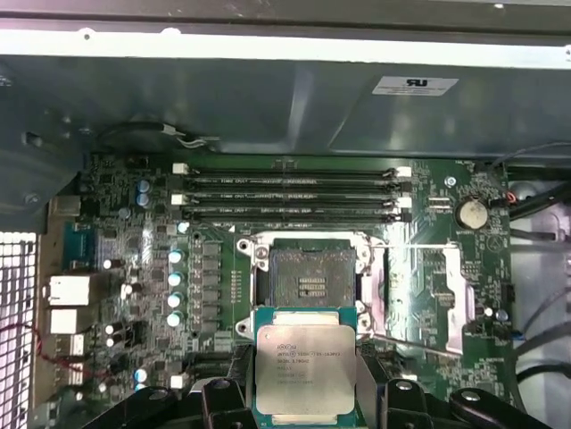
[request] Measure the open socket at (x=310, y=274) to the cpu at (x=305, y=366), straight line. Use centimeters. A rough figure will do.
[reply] It's about 9 centimeters.
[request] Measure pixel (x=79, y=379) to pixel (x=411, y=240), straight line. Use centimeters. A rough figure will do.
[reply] It's about 24 centimeters.
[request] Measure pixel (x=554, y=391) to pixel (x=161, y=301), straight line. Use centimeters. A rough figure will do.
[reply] It's about 29 centimeters.
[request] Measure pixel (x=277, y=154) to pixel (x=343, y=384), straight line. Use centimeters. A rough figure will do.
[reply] It's about 16 centimeters.
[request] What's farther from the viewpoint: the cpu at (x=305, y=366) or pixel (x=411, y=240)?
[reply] It would be pixel (x=411, y=240).
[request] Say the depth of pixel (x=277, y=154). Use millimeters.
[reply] The depth is 249 millimeters.
